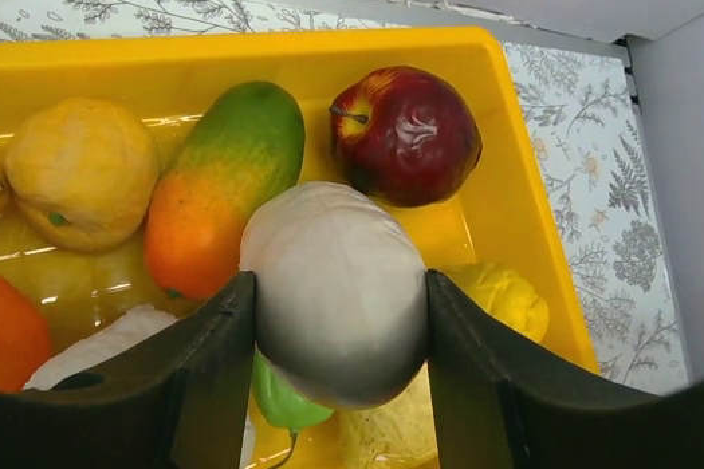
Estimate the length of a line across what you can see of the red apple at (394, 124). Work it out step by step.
Real size ≈ 7.8 cm
Endpoints: (364, 78), (445, 200)
Apparent size = √((445 - 364)² + (200 - 78)²) = 146 px
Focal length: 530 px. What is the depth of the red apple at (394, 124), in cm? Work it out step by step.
Depth = focal length × real size / apparent size = 530 × 7.8 / 146 = 28.3 cm
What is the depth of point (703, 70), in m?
0.470
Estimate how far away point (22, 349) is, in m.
0.177
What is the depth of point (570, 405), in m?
0.054
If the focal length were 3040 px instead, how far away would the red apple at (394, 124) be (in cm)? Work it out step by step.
Depth = focal length × real size / apparent size = 3040 × 7.8 / 146 = 162.4 cm
